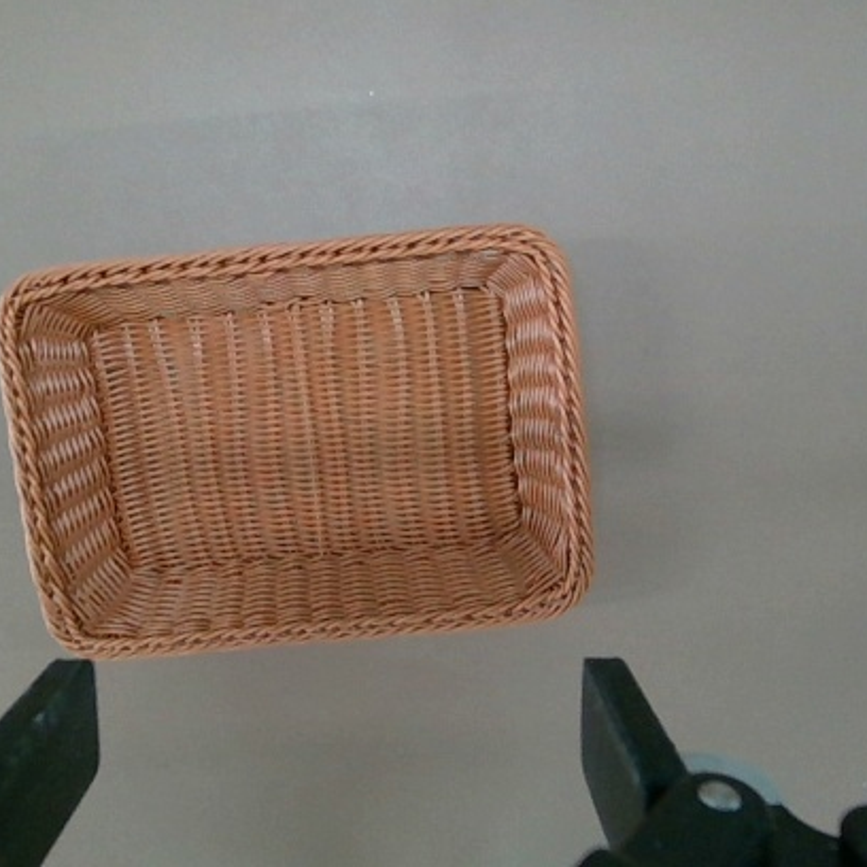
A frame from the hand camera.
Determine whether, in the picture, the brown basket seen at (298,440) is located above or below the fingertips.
above
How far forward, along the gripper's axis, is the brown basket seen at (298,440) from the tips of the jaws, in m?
0.388
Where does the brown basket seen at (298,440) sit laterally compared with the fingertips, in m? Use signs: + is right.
-0.054
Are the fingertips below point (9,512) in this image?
yes
